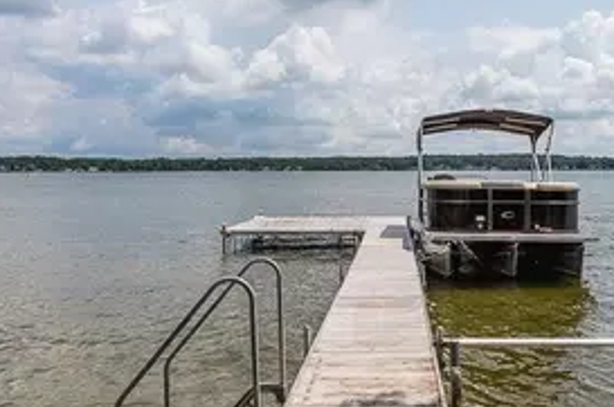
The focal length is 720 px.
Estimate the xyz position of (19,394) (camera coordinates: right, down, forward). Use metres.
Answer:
(-3.97, 2.67, 10.73)

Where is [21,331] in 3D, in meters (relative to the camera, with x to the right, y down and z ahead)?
(-5.49, 2.50, 14.93)

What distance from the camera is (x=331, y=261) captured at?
24.3m

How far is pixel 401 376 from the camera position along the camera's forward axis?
7348 millimetres

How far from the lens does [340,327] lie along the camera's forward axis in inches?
379

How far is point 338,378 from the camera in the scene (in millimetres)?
7395

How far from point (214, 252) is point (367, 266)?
552 inches

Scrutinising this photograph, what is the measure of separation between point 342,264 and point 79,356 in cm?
1054

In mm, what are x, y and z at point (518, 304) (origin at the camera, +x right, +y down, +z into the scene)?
(4755, 2273, 15831)

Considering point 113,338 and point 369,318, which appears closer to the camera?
point 369,318

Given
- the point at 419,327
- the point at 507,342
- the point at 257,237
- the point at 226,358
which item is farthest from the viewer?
the point at 257,237

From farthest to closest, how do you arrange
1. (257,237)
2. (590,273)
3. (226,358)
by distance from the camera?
(257,237), (590,273), (226,358)

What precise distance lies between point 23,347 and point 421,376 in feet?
28.9

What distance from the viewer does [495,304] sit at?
15.8 m

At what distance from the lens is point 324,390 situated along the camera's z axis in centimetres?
706

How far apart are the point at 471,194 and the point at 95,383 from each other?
1060 centimetres

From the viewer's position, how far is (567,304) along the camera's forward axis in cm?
1592

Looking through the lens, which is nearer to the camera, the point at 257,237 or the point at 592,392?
the point at 592,392

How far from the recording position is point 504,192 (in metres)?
18.0

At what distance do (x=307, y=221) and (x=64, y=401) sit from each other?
18.0 metres

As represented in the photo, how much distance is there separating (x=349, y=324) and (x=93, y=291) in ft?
37.9

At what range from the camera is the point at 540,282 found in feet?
59.4

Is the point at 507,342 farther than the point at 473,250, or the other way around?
the point at 473,250
